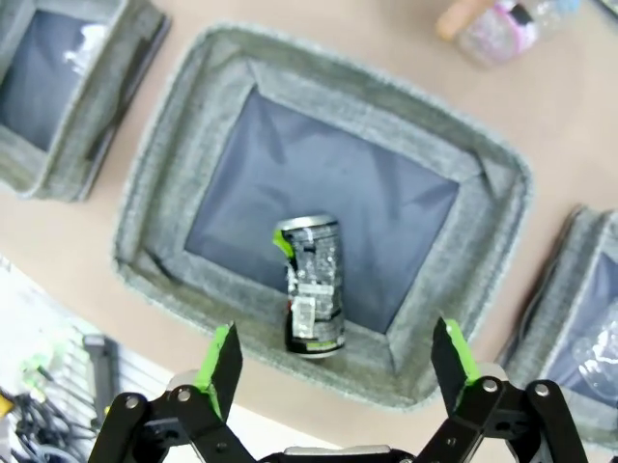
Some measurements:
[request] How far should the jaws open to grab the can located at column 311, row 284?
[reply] Just about 4.3 cm.
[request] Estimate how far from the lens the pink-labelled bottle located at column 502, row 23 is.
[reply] Roughly 23.5 cm.
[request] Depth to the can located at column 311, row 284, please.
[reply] Somewhere near 27.3 cm.
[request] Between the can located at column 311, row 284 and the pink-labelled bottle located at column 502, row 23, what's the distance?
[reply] Around 28.2 cm, point to point.
